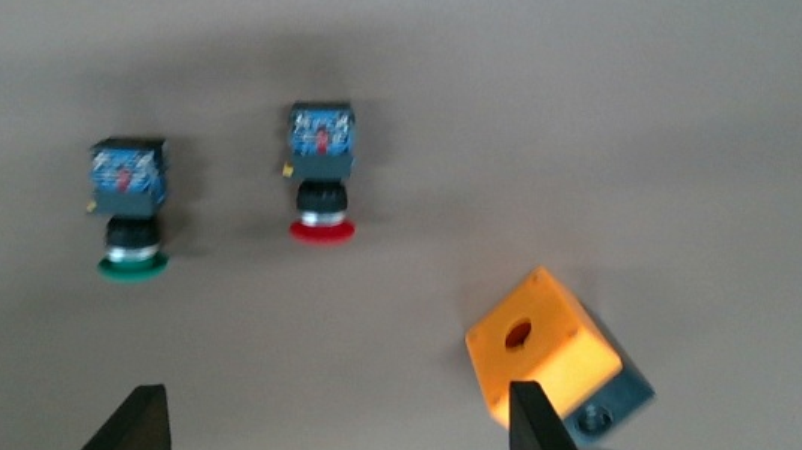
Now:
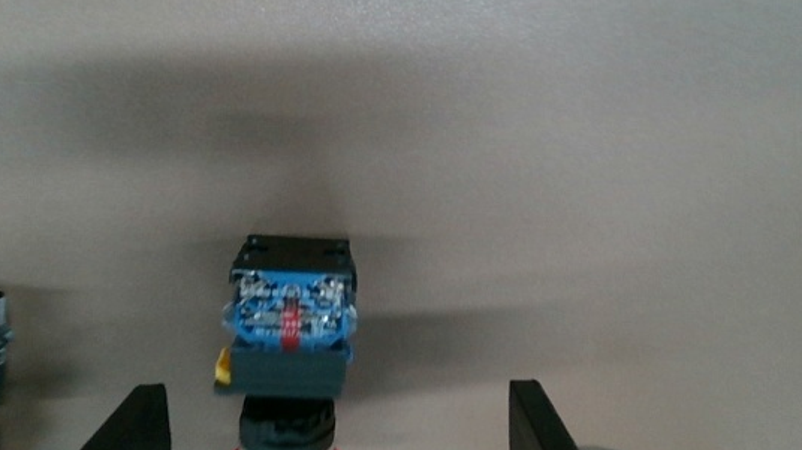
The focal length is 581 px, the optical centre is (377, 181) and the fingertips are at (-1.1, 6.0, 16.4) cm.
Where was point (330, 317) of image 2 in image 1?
[341, 136]
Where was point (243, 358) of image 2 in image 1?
[297, 160]
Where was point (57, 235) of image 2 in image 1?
[192, 106]
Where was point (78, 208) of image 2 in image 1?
[203, 92]
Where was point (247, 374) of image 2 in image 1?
[300, 168]
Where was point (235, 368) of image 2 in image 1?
[294, 166]
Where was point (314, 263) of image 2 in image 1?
[333, 107]
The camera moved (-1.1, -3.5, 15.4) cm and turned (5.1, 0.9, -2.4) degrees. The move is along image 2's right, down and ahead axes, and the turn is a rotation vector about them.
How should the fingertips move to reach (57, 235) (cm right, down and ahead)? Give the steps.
In image 1: (192, 106)
Lens distortion: small
Without the rotation = (192, 106) rotated by (-5.1, -0.9, 2.4) degrees = (186, 150)
Shift in x = 186 - 57 = 129 px
Pixels from centre = 186 - 377 = -191 px
Depth = (focal length * move right - pixels from centre * move ahead) / shift = (581 * (-1.1) - (-191) * 15.4) / 129 = (-639.1 - (-2941.4)) / 129 = 2302.3 / 129 = 17.8 cm
Right of the camera = (x - centre x) * depth / focal length = (57 - 377) * 17.8 / 581 = -9.8 cm
Down from the camera = (y - centre y) * depth / focal length = (235 - 181) * 17.8 / 581 = 1.7 cm
From the fingertips = (right, down, depth) - fingertips = (-9.8, 1.7, 17.8) - (-1.1, 6.0, 16.4) = (-8.7, -4.3, 1.4) cm
Between the fingers? no
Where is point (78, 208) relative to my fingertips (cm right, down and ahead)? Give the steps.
In image 1: (203, 92)
Lens distortion: small
Without the rotation = (203, 92) rotated by (-5.1, -0.9, 2.4) degrees = (198, 137)
Shift in x = 198 - 78 = 120 px
Pixels from centre = 198 - 377 = -179 px
Depth = (focal length * move right - pixels from centre * move ahead) / shift = (581 * (-1.1) - (-179) * 15.4) / 120 = (-639.1 - (-2756.6)) / 120 = 2117.5 / 120 = 17.6 cm
Right of the camera = (x - centre x) * depth / focal length = (78 - 377) * 17.6 / 581 = -9.1 cm
Down from the camera = (y - centre y) * depth / focal length = (208 - 181) * 17.6 / 581 = 0.8 cm
From the fingertips = (right, down, depth) - fingertips = (-9.1, 0.8, 17.6) - (-1.1, 6.0, 16.4) = (-8.0, -5.2, 1.2) cm
Between the fingers? no
